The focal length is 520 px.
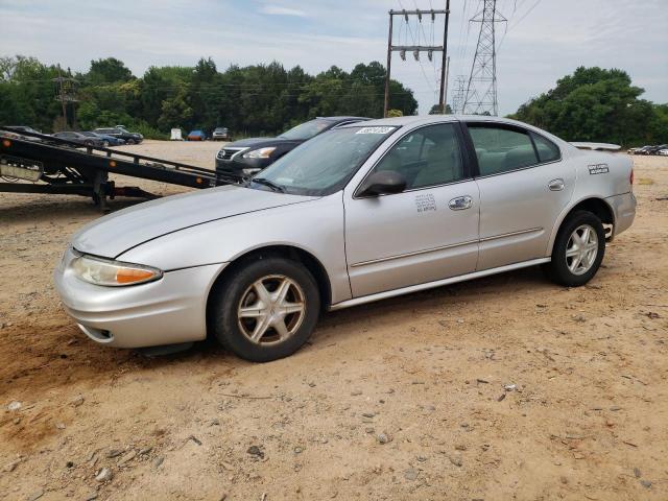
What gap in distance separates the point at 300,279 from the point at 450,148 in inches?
65.6

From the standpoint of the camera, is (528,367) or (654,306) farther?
(654,306)

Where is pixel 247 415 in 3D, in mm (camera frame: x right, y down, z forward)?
(-454, 872, 2762)

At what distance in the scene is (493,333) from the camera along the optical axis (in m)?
3.76

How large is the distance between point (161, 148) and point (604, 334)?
37.0 meters

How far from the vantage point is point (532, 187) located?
14.0ft

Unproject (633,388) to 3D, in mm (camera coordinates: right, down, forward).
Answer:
(1697, 785, 2973)

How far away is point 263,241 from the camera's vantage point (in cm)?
321

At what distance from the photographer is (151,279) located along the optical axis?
2984mm

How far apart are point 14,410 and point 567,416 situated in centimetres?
293

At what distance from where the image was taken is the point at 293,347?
3.38 m

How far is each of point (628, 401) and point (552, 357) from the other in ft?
1.88

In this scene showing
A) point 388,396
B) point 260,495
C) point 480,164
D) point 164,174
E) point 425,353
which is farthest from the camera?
point 164,174

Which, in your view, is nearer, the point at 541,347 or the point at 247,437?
the point at 247,437

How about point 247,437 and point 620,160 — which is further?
point 620,160

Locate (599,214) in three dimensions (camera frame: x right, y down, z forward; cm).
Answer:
(245, -33, 483)

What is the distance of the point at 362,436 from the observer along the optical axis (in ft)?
8.43

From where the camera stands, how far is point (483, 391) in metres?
2.96

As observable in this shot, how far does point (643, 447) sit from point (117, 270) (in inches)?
112

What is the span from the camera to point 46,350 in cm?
355

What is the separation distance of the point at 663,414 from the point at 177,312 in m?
2.68

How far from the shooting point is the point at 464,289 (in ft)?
15.4

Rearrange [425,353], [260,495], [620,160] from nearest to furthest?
[260,495] < [425,353] < [620,160]
